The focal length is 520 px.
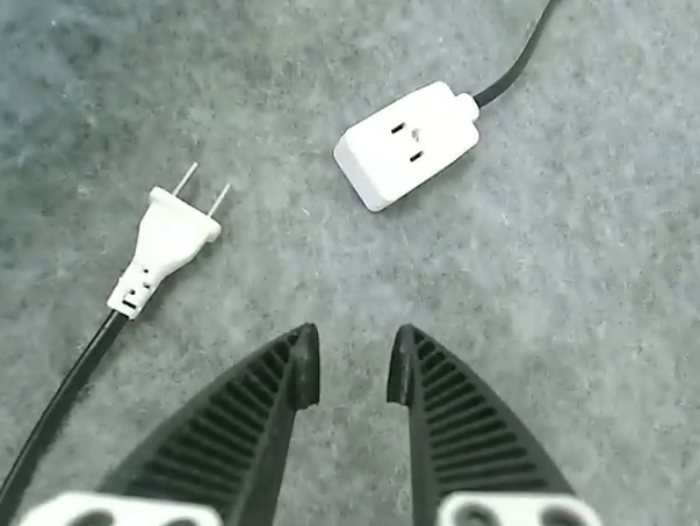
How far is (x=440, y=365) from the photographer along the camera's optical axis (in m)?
0.115

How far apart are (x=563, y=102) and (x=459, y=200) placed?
7.7cm

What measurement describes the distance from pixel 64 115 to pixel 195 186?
4.5 centimetres

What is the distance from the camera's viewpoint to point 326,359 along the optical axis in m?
0.185

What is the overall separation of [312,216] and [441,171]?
0.058m

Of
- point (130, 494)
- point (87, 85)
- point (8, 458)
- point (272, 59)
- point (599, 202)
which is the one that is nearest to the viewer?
point (130, 494)

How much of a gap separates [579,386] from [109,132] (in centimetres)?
20.2

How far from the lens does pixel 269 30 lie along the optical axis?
19.8 centimetres

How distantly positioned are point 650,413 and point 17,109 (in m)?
0.267

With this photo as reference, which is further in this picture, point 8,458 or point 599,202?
point 599,202

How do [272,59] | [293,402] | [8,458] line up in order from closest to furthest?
[293,402] → [8,458] → [272,59]

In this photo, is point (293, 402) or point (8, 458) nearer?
point (293, 402)

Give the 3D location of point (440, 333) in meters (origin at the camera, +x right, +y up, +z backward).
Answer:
(0.035, -0.027, -0.200)

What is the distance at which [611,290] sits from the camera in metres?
0.229

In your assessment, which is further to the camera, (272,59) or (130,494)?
(272,59)

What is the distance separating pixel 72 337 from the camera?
0.531 ft

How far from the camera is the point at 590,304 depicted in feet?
0.734

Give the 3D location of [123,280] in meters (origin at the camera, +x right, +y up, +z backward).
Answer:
(-0.068, -0.005, -0.161)

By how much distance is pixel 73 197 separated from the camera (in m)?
0.168

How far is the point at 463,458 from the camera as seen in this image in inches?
3.47

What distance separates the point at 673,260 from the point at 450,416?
20.1 cm

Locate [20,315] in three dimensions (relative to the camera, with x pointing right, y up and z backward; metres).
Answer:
(-0.098, -0.015, -0.159)

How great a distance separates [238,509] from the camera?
0.254 ft
